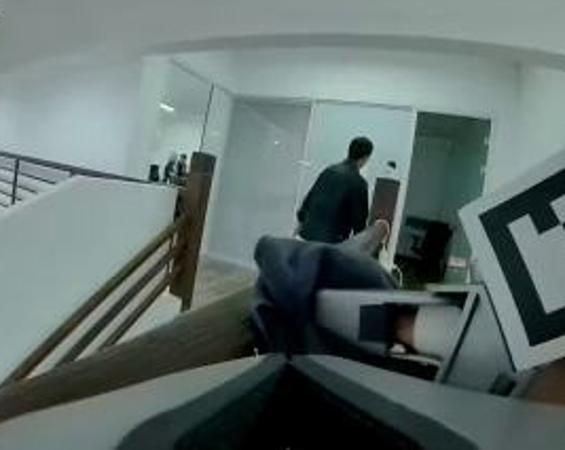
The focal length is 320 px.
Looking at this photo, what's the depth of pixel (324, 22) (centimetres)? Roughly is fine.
178
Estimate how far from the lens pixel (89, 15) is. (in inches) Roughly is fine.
103
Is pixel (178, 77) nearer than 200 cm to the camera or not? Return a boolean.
false
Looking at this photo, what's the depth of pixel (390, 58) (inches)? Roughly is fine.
131
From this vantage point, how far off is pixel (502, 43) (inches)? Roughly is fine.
55
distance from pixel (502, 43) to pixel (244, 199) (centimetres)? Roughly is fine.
343
